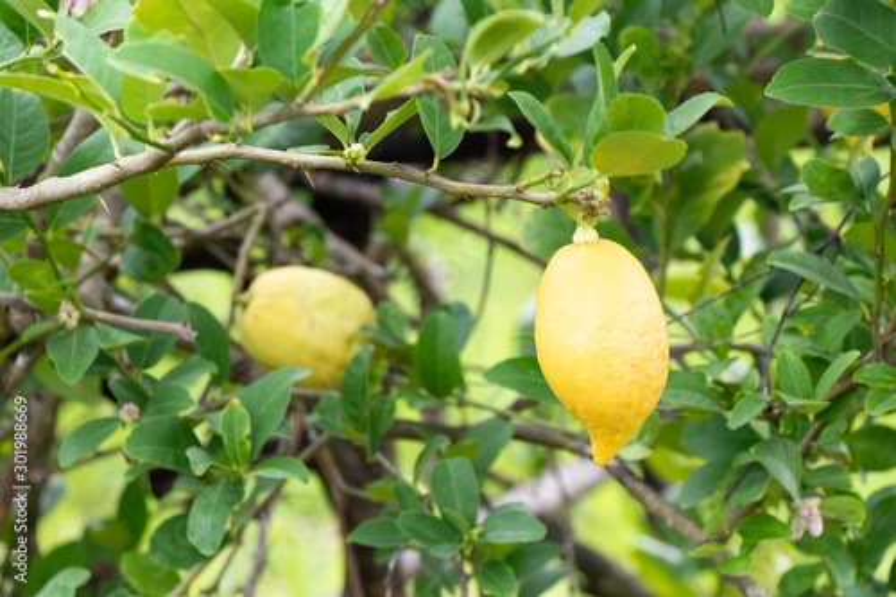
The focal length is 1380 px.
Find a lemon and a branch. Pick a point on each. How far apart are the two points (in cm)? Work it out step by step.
Lemon: at (603, 341), depth ≈ 60.3 cm
Branch: at (370, 169), depth ≈ 58.4 cm
Offset in the image plane ≈ 12.5 cm
Depth offset = 60.3 − 58.4 = 1.9 cm
Total distance = √(offset in the image plane² + depth offset²) = √(12.5² + 1.9²) = 12.6 cm
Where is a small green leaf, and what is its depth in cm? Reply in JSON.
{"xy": [637, 153], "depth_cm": 56.4}
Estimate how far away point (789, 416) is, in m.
0.753
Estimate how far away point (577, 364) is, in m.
0.609
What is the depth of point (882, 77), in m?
0.674
